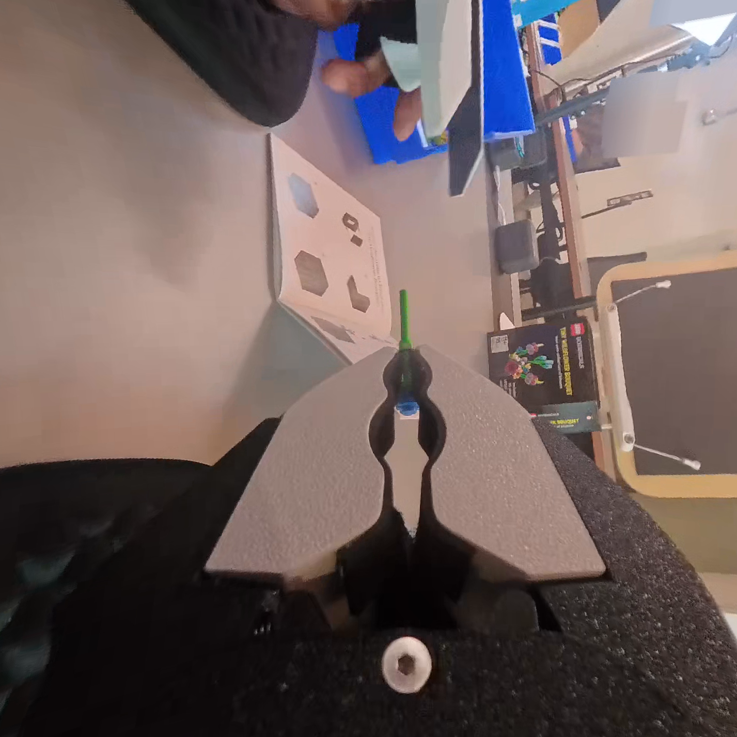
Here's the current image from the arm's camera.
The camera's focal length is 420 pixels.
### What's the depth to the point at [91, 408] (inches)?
6.1 inches

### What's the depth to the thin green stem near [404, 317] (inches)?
6.3 inches

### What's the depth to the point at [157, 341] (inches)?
7.1 inches

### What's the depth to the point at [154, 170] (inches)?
7.5 inches

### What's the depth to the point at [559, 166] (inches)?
77.5 inches

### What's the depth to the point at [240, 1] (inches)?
8.7 inches

